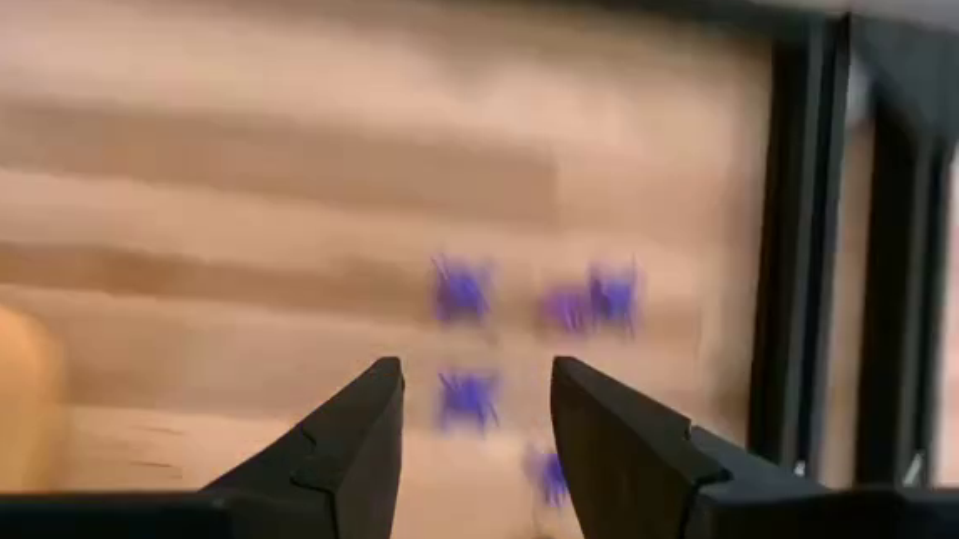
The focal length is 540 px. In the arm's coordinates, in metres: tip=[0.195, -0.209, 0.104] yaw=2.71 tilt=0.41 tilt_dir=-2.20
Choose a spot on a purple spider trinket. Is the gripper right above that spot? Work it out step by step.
Purple spider trinket: at (469, 387)
Going straight down, the gripper lands at: (436, 342)
Offset right in the picture ≈ 0.014 m
Offset up in the picture ≈ -0.019 m
Picture right, in the arm's axes = (cos(yaw), sin(yaw)) = (cos(2.71), sin(2.71)) = (-0.908, 0.418)
Picture up, in the arm's axes = (-sin(yaw), cos(yaw)) = (-0.418, -0.908)
Move = offset right * picture right + offset up * picture up = 0.014 * (-0.908, 0.418) + (-0.019) * (-0.418, -0.908) = (-0.005, 0.023) m
Goal = tip + move = (0.195, -0.209) + (-0.005, 0.023) = (0.190, -0.186) m
Distance to move = sqrt((-0.005)^2 + 0.023^2) = 0.024 m
Lined up (within 0.02 m)? 0.024 >= 0.02, so no
